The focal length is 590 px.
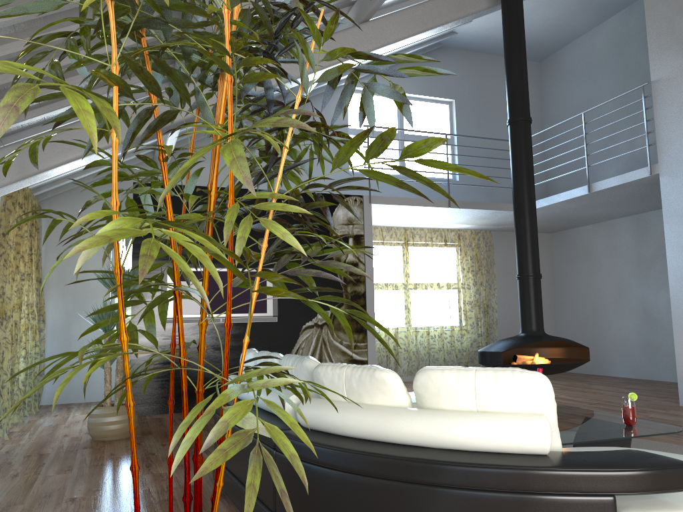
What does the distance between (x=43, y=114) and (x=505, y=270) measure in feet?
25.4

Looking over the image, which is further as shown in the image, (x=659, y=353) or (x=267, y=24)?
(x=659, y=353)

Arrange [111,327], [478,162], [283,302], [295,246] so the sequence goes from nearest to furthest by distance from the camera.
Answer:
1. [295,246]
2. [111,327]
3. [283,302]
4. [478,162]

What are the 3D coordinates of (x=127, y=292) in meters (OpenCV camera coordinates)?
(-0.52, 0.09, 1.43)

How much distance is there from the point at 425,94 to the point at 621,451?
9.04 meters

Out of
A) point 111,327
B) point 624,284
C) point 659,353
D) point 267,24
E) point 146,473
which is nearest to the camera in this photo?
point 267,24

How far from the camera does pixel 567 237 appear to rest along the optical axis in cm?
1045

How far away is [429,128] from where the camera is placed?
10.3 meters

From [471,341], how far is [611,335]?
6425mm

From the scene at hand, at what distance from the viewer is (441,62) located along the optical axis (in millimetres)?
10437

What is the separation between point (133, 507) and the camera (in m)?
3.15

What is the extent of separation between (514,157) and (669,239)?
1.94 metres

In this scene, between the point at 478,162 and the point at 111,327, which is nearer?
the point at 111,327

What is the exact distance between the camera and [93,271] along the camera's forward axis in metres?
1.31

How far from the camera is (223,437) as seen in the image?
130 cm

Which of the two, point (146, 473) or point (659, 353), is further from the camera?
point (659, 353)

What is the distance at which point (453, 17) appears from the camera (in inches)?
261

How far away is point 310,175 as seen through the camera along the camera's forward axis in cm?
164

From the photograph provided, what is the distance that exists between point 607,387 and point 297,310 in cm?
433

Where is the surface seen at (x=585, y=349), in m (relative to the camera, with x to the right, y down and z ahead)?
(2.48, 0.94, 6.01)

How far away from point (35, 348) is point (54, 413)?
12.1 meters

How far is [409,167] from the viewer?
10.1 m

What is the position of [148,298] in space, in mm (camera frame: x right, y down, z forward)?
(-2166, 475, 6635)
